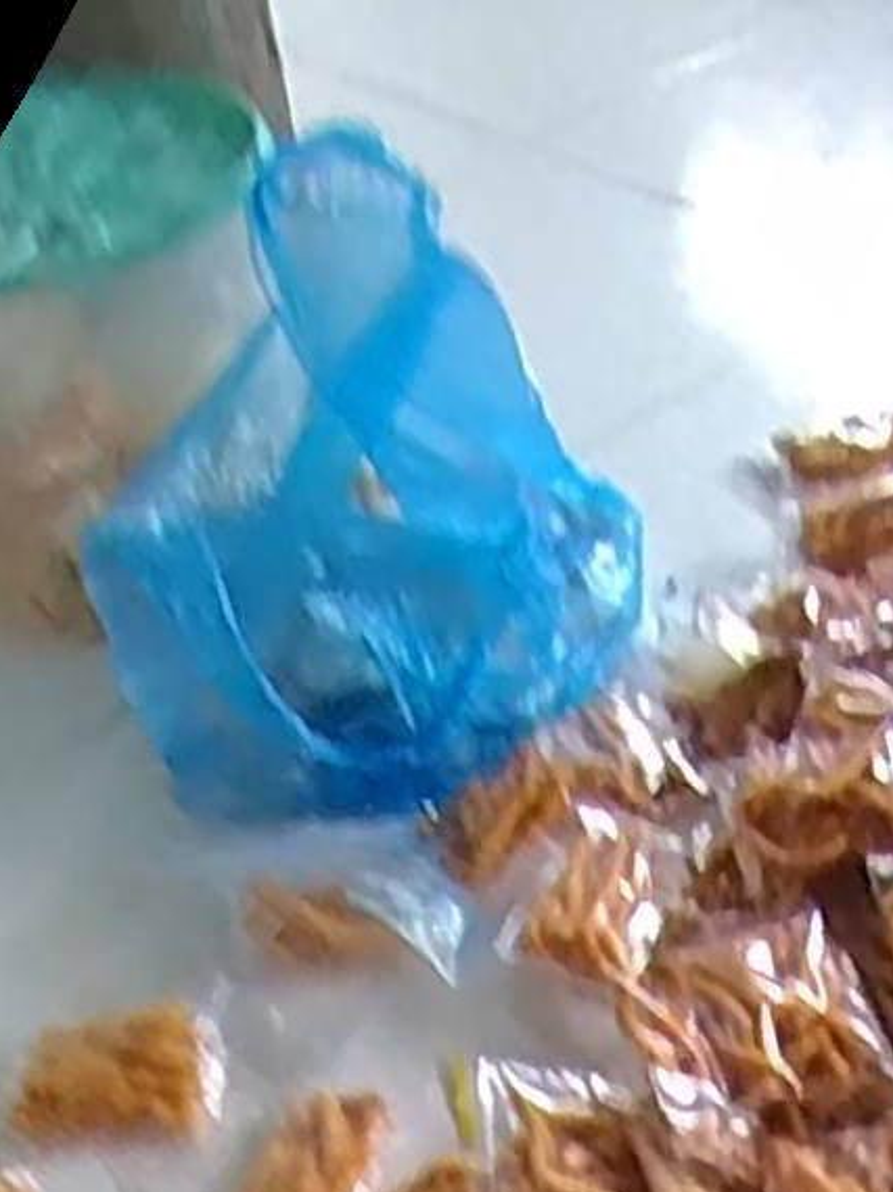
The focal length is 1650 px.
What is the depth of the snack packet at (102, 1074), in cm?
67.6
